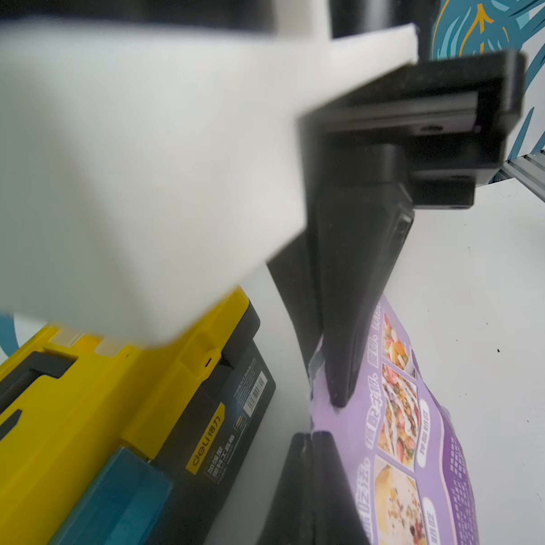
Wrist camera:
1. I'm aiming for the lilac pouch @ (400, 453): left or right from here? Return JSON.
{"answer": "right"}
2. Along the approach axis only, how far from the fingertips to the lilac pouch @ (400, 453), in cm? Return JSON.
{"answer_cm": 2.6}
